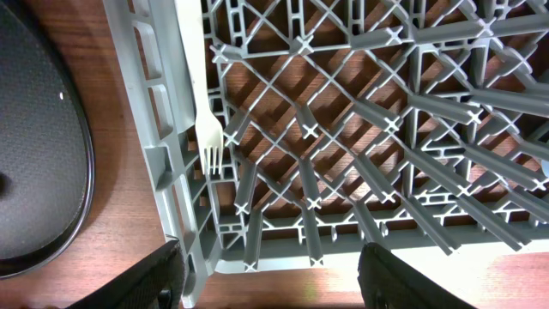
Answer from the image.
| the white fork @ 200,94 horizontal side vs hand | left |
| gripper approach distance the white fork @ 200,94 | 16.7 cm |
